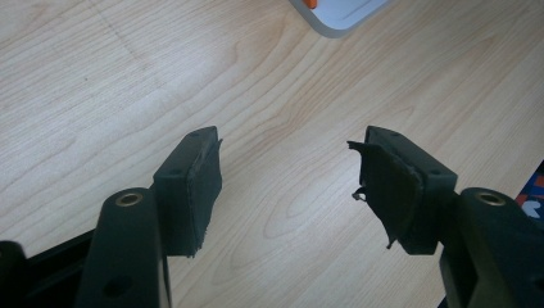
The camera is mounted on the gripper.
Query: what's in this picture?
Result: Two dark gripper fingers with torn pads are held apart over a pale wood-grain surface, with the corner of a light grey tray-like object at the top and something blue and red at the right edge.
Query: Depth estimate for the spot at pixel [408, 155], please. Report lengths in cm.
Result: 8.6
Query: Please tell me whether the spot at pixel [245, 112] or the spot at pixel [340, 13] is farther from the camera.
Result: spot at pixel [340, 13]
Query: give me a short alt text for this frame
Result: Open gripper with worn pads above a table
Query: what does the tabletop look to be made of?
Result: Light wood or wood-look laminate
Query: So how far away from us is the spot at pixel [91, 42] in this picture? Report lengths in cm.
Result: 19.5
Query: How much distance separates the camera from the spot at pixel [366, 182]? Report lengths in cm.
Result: 11.0
